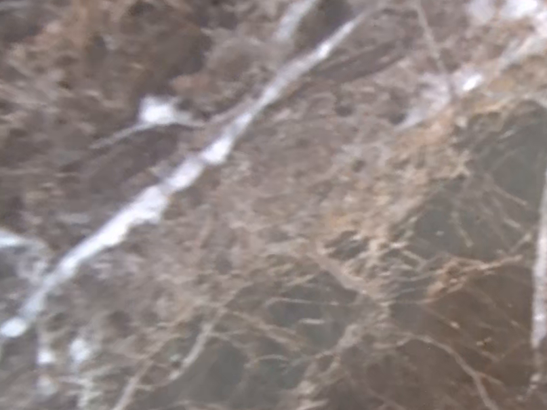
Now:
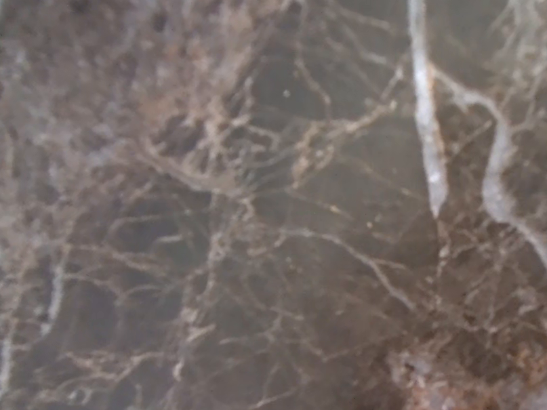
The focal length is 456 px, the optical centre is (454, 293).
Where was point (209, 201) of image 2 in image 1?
[355, 299]
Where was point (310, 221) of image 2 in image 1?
[432, 330]
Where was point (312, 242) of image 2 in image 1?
[430, 348]
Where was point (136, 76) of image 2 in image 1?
[328, 197]
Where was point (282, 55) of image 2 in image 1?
[443, 206]
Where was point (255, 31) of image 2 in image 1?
[428, 187]
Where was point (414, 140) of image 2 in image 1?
[529, 286]
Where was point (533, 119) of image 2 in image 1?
out of view
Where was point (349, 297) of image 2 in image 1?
[448, 400]
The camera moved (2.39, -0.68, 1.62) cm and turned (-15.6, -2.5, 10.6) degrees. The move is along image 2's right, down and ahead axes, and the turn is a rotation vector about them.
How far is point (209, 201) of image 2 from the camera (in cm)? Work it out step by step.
Match in image 1: (355, 299)
Lens distortion: small, but non-square pixels can throw off triangulation
Depth by eye ≈ 8.1 cm
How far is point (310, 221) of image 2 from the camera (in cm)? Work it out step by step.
Match in image 1: (432, 330)
Lens distortion: small
Without the rotation = (432, 330) rotated by (15.6, 2.5, -10.6) degrees = (447, 207)
Disparity in x = 447 − 310 = 137 px
Pixels from centre = 447 − 454 = -7 px
Depth = (focal length × move right − pixels from centre × move ahead) / disparity = (456 × 2.39 − (-7) × 1.62) / 137 = (1089.84 − (-11.34)) / 137 = 1101.18 / 137 = 8.0 cm
